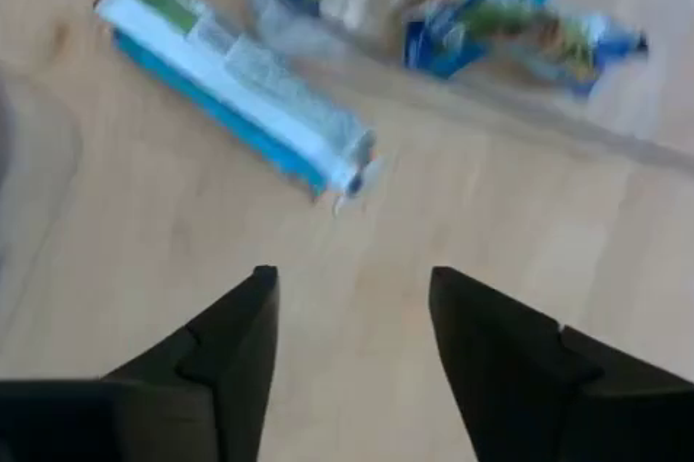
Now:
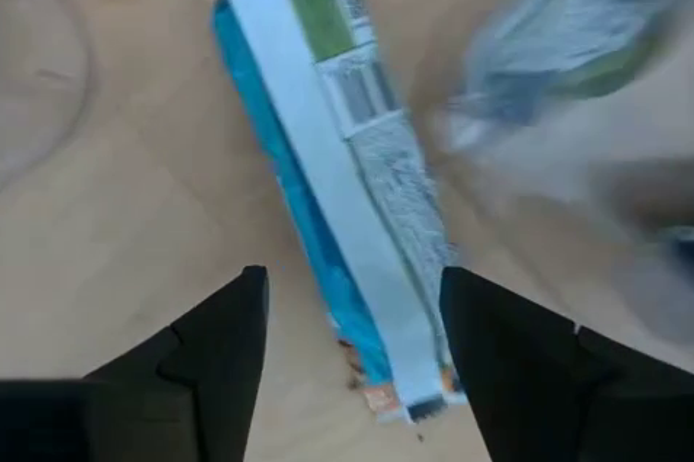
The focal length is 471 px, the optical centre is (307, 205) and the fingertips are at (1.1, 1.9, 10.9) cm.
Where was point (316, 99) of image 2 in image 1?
[198, 56]
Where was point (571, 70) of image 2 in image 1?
out of view
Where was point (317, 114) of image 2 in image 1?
[204, 63]
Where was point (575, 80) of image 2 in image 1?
out of view
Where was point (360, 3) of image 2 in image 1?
out of view
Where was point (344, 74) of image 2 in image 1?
[203, 33]
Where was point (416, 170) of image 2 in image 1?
[272, 60]
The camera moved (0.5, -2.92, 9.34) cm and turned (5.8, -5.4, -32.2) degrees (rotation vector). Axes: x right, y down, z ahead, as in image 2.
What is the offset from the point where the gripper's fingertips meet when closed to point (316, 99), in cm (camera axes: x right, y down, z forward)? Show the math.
In image 1: (198, 56)
Lens distortion: small, but the point shifts too little to triangulate reliably
Depth ≈ 12.1 cm
Right of the camera = (x - centre x) * depth / focal length = (316 - 307) * 12.1 / 471 = 0.2 cm
Down from the camera = (y - centre y) * depth / focal length = (99 - 205) * 12.1 / 471 = -2.7 cm
Offset = (right, down, depth) - fingertips = (0.2, -2.7, 12.1) - (1.1, 1.9, 10.9) = (-0.9, -4.6, 1.2) cm
Between the fingers? no
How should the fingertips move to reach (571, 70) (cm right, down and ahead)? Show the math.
In image 1: out of view, so can't triangulate
Depth ≈ 12.2 cm
Right of the camera = (x - centre x) * depth / focal length = (571 - 307) * 12.2 / 471 = 6.8 cm
Down from the camera = (y - centre y) * depth / focal length = (70 - 205) * 12.2 / 471 = -3.5 cm
Offset = (right, down, depth) - fingertips = (6.8, -3.5, 12.2) - (1.1, 1.9, 10.9) = (5.7, -5.4, 1.3) cm
Between the fingers? no
